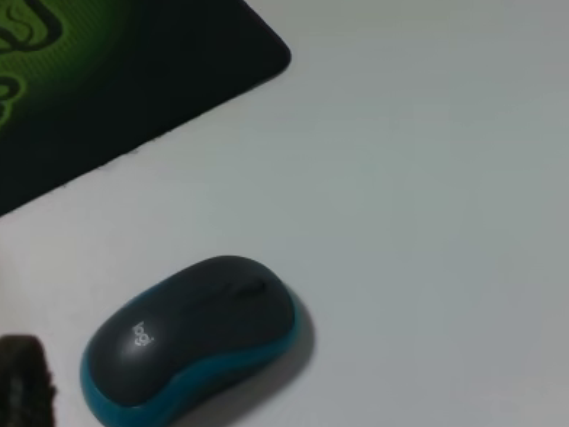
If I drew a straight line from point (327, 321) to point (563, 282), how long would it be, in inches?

4.5 inches

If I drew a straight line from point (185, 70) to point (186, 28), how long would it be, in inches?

1.4 inches

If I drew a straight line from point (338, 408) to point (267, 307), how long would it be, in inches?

2.1 inches

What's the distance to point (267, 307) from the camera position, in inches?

15.5 inches

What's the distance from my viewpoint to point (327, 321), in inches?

16.3 inches

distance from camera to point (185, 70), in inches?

20.5 inches

